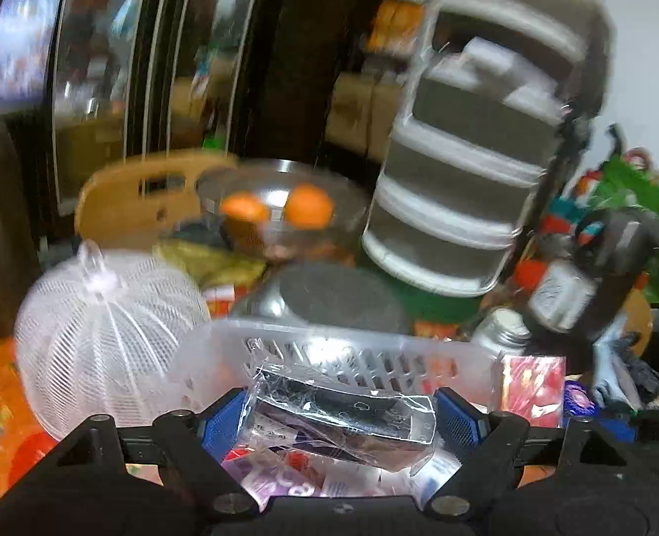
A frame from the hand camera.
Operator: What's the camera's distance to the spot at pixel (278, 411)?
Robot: Somewhere near 5.3 in.
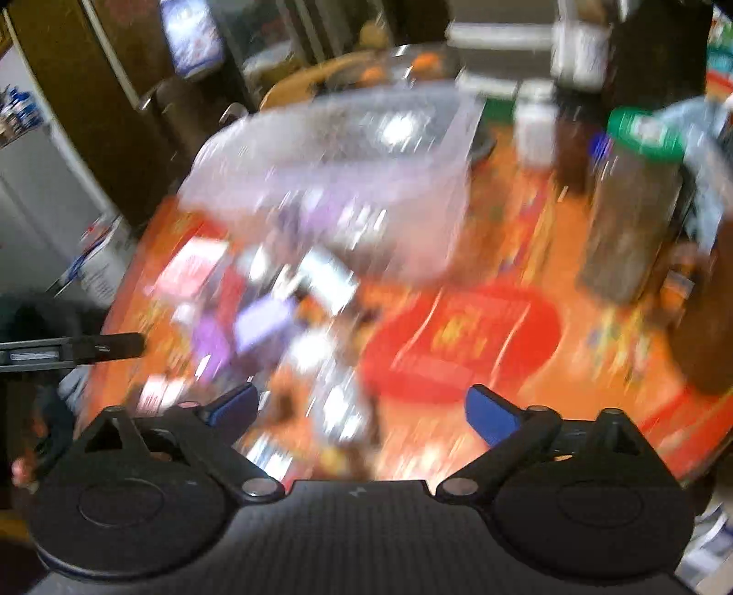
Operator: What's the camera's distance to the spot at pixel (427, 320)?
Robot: Somewhere near 11.0 in.
